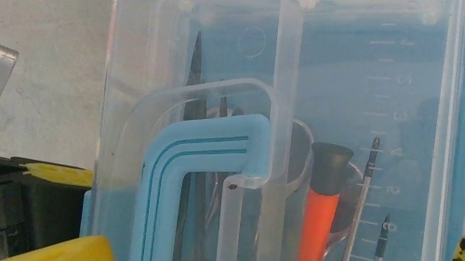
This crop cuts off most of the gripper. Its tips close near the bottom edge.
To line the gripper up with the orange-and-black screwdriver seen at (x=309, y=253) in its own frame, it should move 1 cm right and 3 cm down.
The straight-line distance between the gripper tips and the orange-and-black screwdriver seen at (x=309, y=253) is 5 cm.
